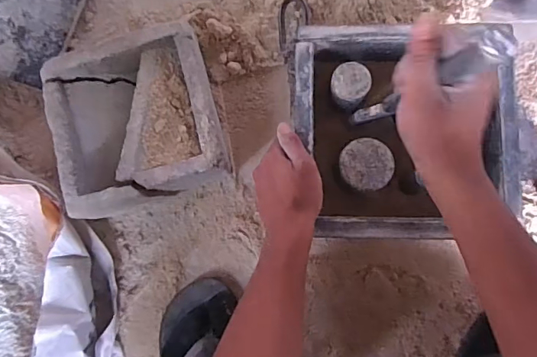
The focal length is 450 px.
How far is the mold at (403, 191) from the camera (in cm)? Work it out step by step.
Endpoints: (293, 126), (518, 126)
Real size ≈ 26.9 cm
Size in pixels = 518 - 293 = 225 px
Depth = focal length * real size / size in pixels = 450 * 26.9 / 225 = 53.8 cm
